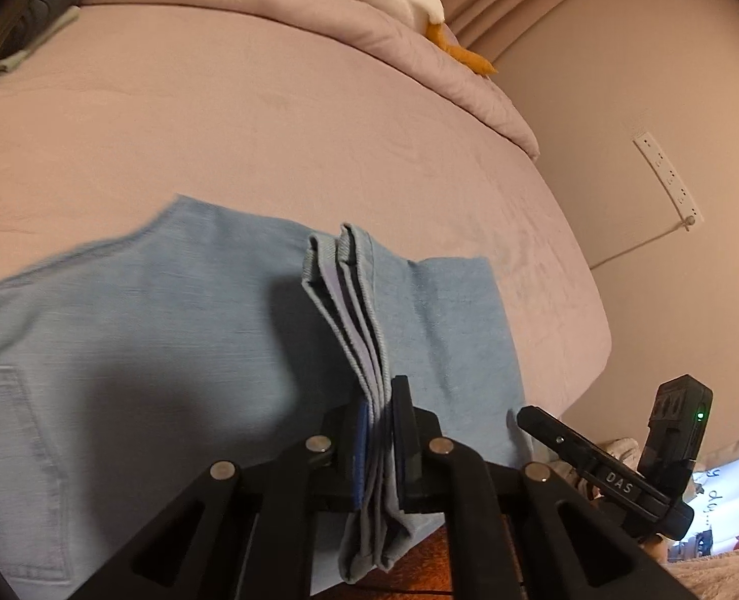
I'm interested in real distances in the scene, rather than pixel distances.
dist pixel column 473, row 331 to pixel column 380, row 111: 0.324 m
pixel of the bed: column 333, row 141
